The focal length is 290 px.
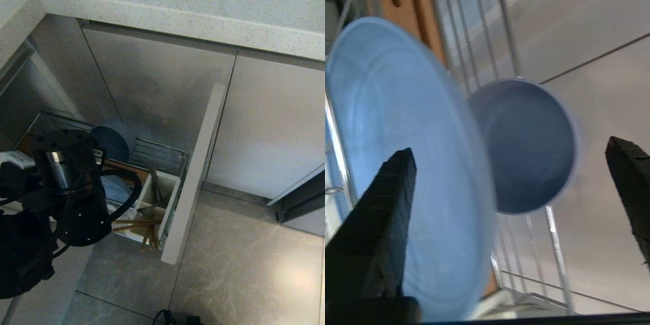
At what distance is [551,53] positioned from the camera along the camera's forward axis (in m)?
0.345

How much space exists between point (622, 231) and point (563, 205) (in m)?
0.085

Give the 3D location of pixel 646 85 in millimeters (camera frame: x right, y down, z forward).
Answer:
(145, -69, 264)

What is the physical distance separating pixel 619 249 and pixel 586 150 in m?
0.119

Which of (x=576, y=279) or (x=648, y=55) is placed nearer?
(x=648, y=55)

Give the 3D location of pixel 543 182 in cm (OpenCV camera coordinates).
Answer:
(4.2, 1.5, 22.2)

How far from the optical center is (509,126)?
9.53 inches

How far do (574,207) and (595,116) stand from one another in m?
0.122

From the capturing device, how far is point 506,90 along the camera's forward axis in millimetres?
230

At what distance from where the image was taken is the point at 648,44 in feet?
0.835

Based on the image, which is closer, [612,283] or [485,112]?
[485,112]

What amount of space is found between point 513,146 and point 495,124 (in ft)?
0.076

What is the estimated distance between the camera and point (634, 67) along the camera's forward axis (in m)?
0.269

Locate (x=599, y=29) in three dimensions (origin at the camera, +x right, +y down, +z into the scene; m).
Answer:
(0.111, -0.131, 0.289)

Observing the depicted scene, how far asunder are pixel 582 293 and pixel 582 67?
295mm

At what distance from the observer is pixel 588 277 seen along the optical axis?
0.381 m

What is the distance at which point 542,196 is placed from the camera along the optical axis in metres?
0.217

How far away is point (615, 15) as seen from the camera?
273 millimetres

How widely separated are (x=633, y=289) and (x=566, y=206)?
121 millimetres

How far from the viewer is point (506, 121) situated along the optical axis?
243 millimetres
